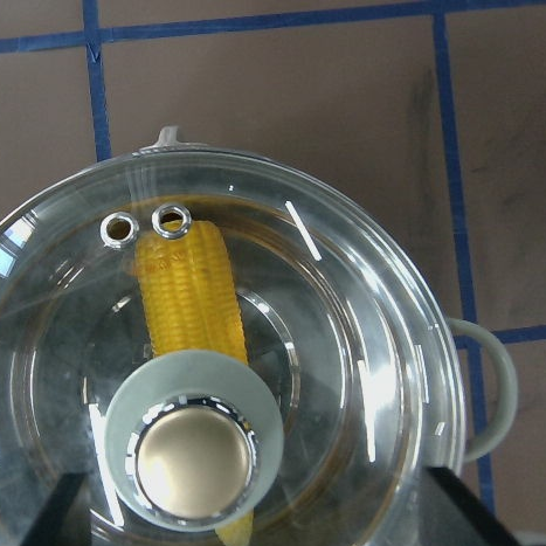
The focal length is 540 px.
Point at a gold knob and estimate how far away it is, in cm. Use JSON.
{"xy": [193, 465], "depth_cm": 17.6}
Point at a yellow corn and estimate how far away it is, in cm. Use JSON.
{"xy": [184, 292], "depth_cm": 27.5}
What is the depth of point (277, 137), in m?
0.375
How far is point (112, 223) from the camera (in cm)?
25.5
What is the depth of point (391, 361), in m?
0.264
